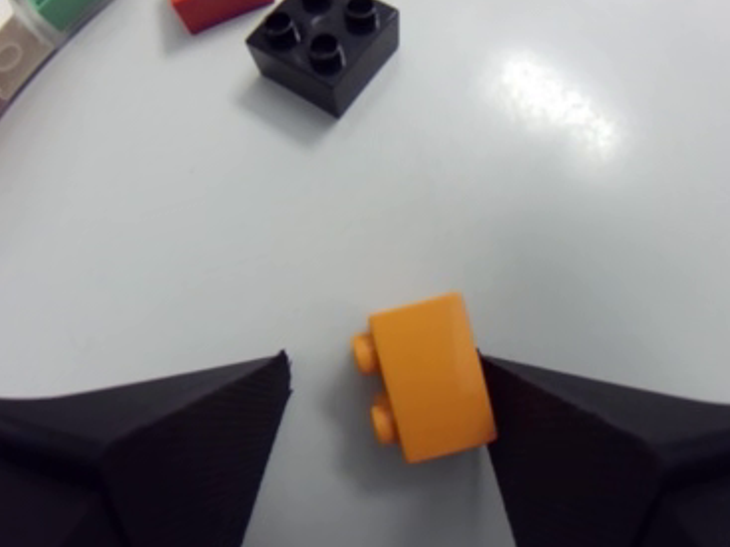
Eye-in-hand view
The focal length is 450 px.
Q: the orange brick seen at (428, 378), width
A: around 2.0 cm
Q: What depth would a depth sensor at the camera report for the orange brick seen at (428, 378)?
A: around 8.7 cm
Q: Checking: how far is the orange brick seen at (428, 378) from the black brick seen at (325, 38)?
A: around 8.7 cm
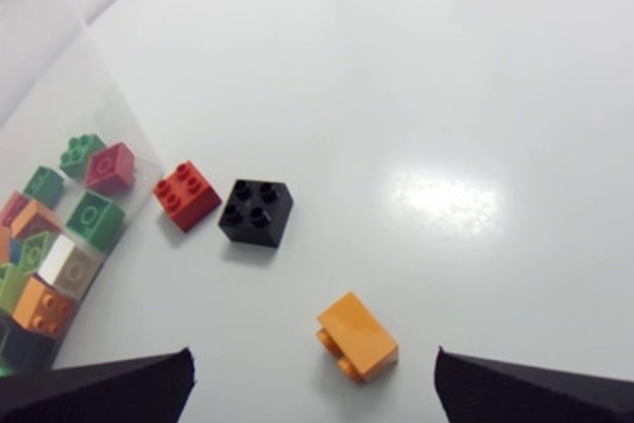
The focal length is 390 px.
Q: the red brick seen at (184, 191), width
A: around 3.2 cm
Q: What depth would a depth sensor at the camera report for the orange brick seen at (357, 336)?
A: around 15.4 cm
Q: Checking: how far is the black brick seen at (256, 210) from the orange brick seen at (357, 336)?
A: around 9.1 cm
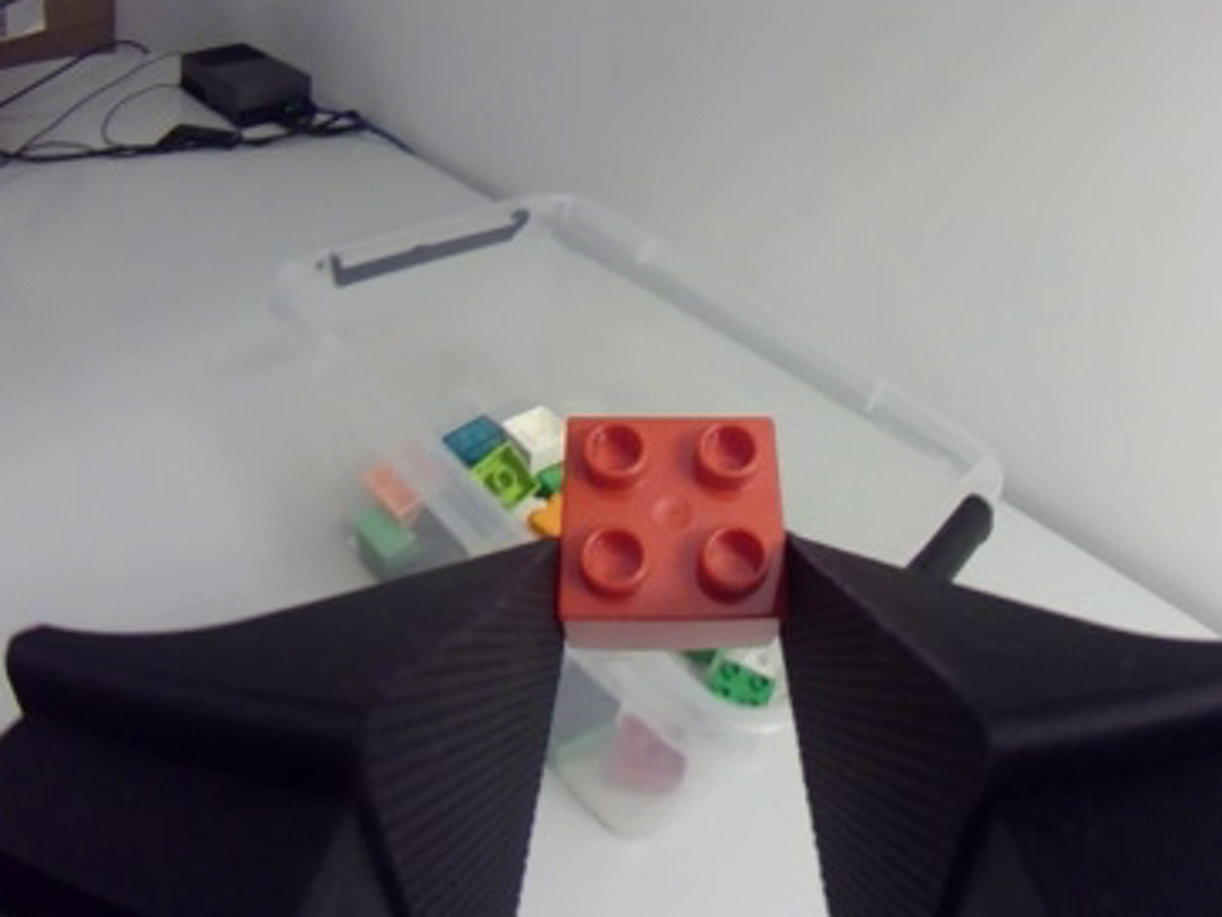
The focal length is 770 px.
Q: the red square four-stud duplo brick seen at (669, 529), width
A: around 3.0 cm
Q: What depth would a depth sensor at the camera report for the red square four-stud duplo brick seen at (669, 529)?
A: around 10.1 cm
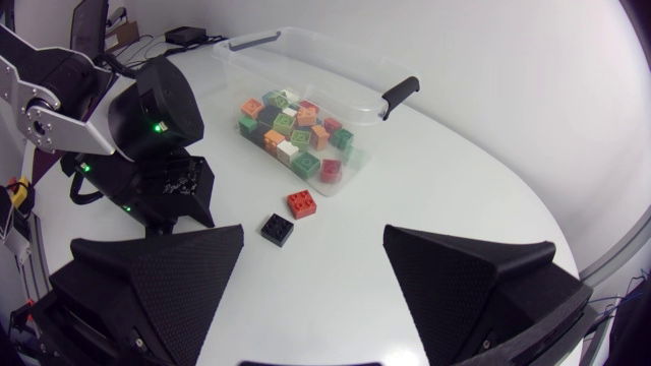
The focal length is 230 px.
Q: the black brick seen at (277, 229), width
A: around 3.4 cm
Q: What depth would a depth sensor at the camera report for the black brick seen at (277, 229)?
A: around 28.9 cm
